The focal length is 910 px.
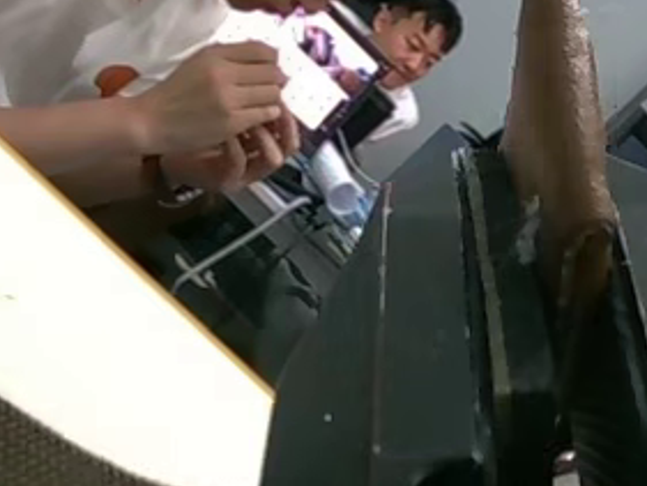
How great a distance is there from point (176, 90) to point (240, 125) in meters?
0.063

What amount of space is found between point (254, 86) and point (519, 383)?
2.577ft

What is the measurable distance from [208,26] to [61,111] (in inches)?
8.01

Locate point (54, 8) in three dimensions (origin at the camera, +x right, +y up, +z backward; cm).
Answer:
(-23.2, 20.5, -81.2)

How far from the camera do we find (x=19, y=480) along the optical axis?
34.1 centimetres

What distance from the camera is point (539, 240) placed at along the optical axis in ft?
0.227

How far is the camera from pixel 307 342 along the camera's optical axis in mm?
68

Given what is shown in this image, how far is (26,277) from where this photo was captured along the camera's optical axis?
467 millimetres

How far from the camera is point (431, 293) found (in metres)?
0.066

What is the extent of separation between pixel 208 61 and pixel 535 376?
2.555 ft

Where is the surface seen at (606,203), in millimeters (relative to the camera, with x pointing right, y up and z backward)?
(21, 3, -67)

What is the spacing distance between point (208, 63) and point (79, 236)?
31.3 cm

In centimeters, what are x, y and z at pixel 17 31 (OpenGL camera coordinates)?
(-26.2, 18.4, -81.6)

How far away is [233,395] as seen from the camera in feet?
1.802

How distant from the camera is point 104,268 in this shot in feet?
1.771

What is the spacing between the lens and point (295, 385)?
6.5cm

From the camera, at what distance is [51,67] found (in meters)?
0.856

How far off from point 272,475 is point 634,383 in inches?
0.97
